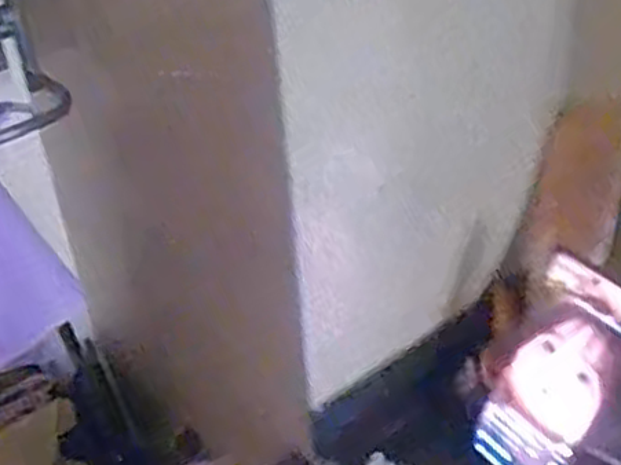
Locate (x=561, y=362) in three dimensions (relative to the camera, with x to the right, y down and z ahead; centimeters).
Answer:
(16.3, 8.5, 60.2)

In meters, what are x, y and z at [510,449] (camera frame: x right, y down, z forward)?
(0.137, 0.149, 0.636)

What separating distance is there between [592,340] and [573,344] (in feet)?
0.050

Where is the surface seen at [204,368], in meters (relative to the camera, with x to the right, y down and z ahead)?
(-0.113, 0.144, 0.981)

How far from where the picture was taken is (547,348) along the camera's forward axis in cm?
60.8

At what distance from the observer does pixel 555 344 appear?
1.984 feet

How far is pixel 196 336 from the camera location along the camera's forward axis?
0.960 metres

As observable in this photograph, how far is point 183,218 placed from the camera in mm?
848

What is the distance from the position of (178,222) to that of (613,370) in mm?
428

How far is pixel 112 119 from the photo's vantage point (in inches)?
27.50

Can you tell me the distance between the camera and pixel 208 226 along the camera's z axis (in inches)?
34.09

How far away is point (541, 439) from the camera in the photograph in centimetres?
62.2

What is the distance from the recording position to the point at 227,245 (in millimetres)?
884

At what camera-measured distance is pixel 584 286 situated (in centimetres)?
59.2
